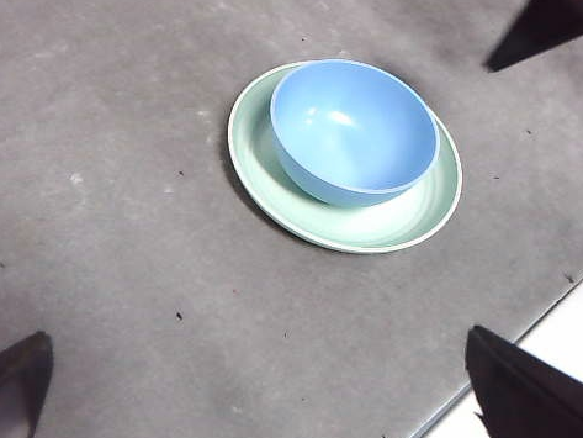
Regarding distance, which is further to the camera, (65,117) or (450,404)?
(65,117)

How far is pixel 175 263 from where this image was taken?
39.9 centimetres

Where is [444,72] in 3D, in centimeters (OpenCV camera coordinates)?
(15.8, -15.2, 58.9)

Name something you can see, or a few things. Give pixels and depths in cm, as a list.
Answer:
- plate (399, 223): 46.1 cm
- bowl (353, 130): 49.9 cm

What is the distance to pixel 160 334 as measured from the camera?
37.0 centimetres

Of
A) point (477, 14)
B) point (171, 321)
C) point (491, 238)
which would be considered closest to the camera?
point (171, 321)

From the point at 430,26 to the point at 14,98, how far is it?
17.11 inches

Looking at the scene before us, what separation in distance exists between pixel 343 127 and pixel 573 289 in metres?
0.232

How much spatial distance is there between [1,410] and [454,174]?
1.414ft

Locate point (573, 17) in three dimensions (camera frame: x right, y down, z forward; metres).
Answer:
(0.200, -0.143, 0.409)

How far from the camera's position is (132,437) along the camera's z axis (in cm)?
33.4

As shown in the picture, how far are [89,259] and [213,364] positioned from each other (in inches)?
4.49

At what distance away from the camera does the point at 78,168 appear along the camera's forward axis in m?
0.424

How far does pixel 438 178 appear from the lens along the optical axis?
488 mm

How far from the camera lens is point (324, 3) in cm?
60.8

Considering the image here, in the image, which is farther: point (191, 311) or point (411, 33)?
point (411, 33)

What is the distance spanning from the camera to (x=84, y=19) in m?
0.512

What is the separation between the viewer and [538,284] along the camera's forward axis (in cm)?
46.7
